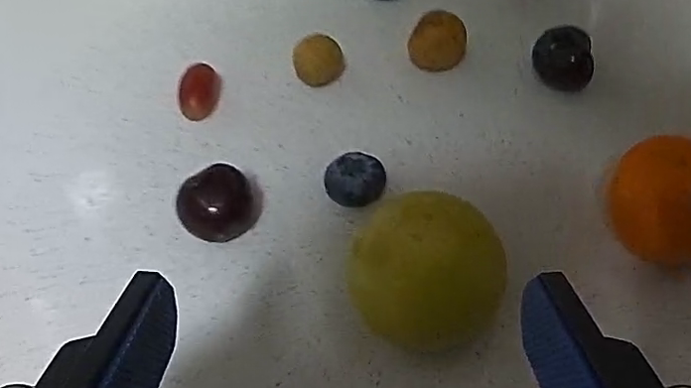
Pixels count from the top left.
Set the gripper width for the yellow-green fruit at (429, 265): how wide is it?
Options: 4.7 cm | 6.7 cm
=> 4.7 cm
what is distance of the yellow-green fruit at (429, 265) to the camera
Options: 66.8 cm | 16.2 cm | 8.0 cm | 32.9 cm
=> 16.2 cm
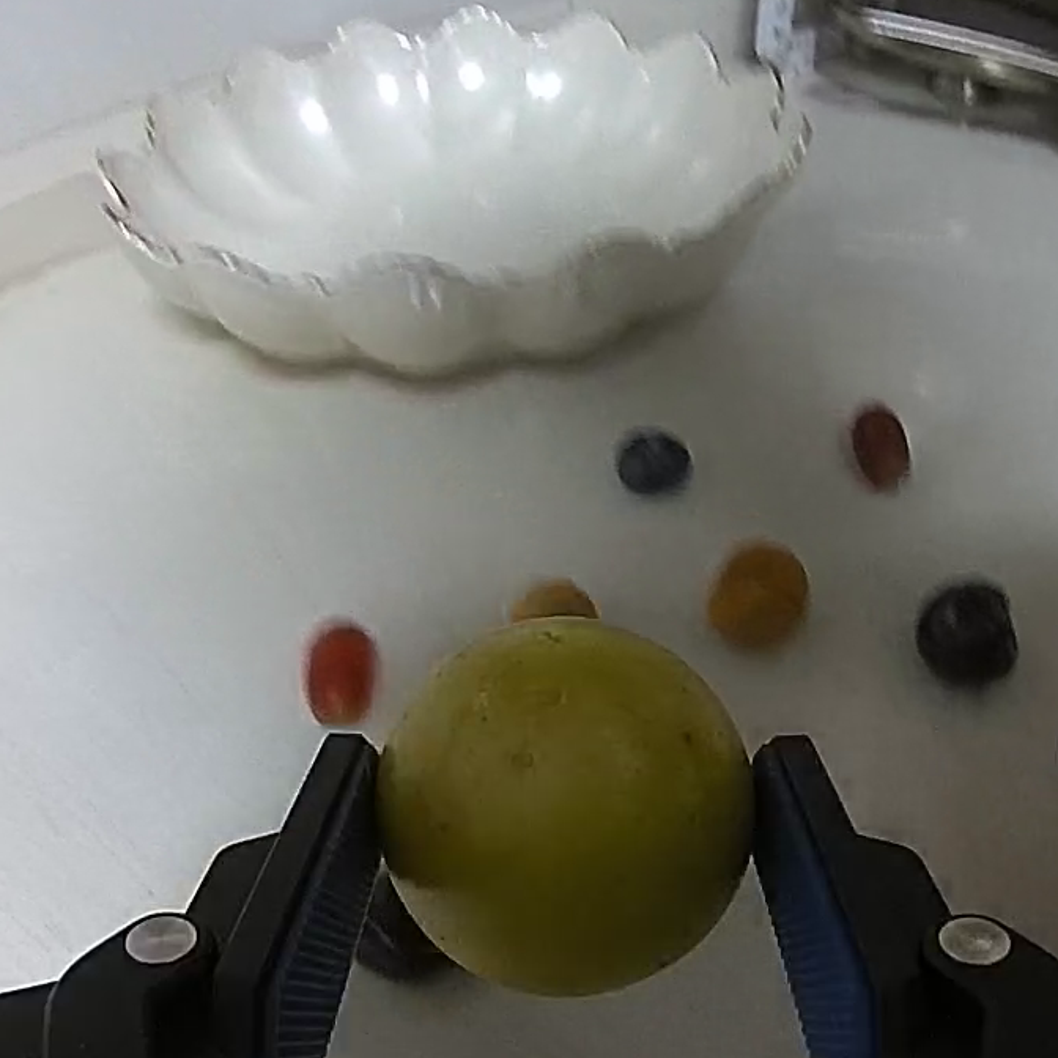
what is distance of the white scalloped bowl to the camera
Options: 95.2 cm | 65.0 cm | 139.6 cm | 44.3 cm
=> 44.3 cm
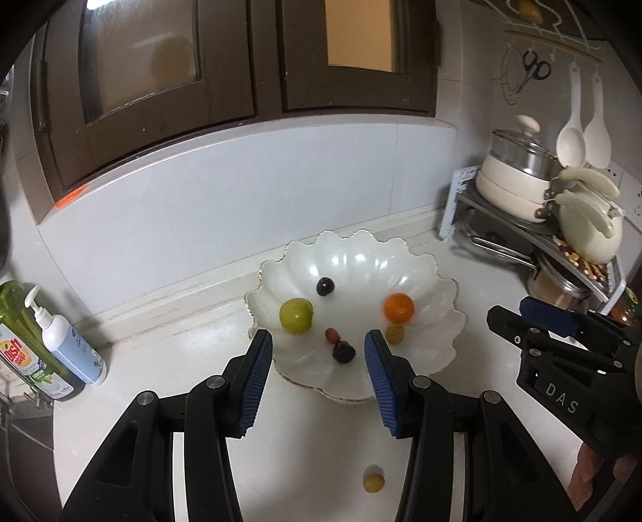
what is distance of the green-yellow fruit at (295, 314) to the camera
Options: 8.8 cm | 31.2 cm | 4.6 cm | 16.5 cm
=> 31.2 cm
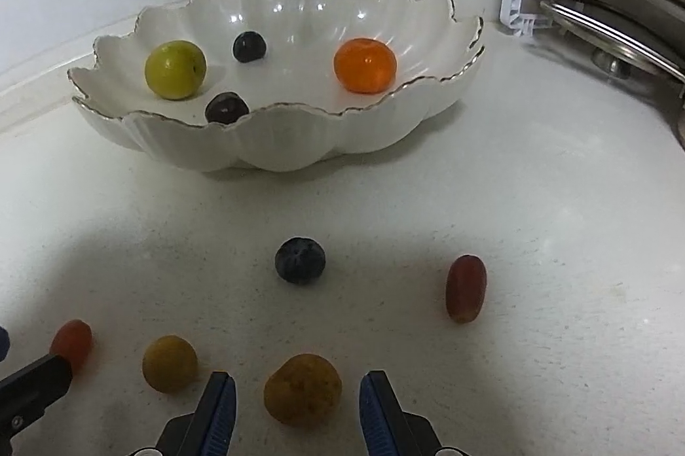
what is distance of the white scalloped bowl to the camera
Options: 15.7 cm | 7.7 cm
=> 15.7 cm
